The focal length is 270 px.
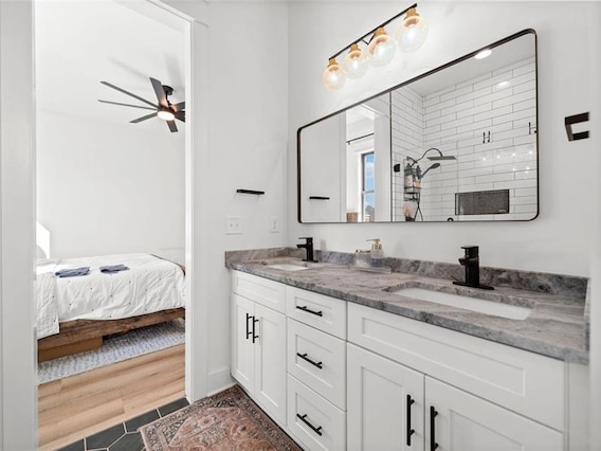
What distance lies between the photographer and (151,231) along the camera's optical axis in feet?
16.3

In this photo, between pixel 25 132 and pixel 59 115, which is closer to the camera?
pixel 25 132

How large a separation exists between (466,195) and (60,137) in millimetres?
5598

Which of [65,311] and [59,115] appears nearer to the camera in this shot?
[65,311]

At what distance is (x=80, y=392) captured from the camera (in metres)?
1.85

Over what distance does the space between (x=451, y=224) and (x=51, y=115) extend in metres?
5.67

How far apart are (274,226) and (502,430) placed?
1.72 m

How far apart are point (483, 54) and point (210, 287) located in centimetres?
193

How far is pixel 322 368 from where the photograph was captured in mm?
1194

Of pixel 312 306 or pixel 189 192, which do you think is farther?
pixel 189 192

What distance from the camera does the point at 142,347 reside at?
2484mm

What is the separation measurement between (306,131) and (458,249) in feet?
4.44

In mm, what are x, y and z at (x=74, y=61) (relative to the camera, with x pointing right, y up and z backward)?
(-2346, 1696, -2794)

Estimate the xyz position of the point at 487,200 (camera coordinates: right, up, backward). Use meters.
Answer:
(0.83, 0.11, -1.23)

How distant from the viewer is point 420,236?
1472 millimetres

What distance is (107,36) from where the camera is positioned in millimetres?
2420

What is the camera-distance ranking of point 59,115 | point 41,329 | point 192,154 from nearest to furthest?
1. point 192,154
2. point 41,329
3. point 59,115

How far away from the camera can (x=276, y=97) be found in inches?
87.1

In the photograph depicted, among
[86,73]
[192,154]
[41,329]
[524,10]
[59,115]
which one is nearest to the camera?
[524,10]

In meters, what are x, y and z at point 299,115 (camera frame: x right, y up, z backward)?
(-0.01, 0.87, -2.18)

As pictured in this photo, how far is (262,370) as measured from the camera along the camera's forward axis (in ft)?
5.14

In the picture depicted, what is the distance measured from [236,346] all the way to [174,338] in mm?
1233

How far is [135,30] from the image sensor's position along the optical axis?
2.34m
